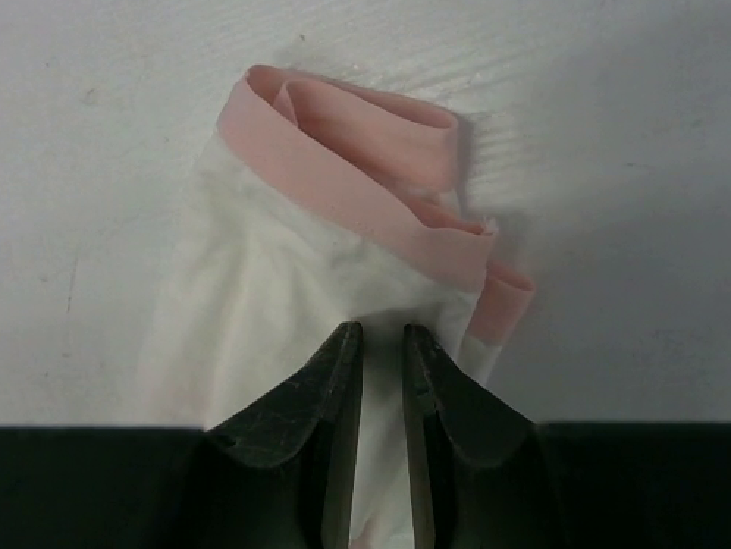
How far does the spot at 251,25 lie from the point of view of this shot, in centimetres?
14.9 cm
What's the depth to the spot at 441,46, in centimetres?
13.6 cm
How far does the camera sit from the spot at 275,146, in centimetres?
14.4 cm
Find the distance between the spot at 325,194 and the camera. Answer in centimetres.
14.3 cm
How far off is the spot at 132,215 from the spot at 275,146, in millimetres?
57 mm
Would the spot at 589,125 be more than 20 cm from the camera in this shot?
Nope
